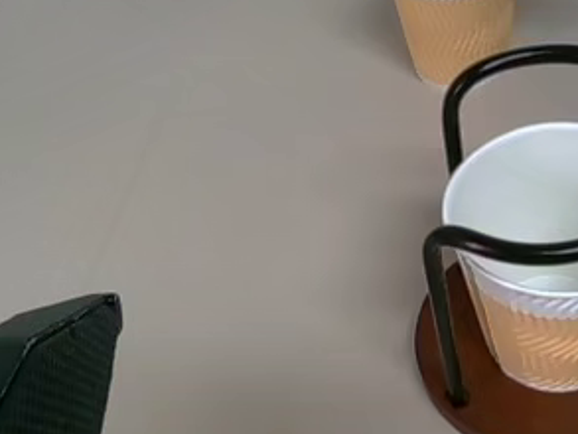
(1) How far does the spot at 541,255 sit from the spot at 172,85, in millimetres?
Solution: ~316 mm
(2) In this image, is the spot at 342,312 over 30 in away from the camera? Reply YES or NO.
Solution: NO
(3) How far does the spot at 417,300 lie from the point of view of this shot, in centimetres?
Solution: ~34.4 cm
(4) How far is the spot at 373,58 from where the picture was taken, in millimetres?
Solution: ~450 mm
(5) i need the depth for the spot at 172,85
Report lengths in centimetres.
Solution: ~48.4 cm
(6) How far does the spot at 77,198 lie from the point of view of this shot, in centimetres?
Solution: ~44.3 cm
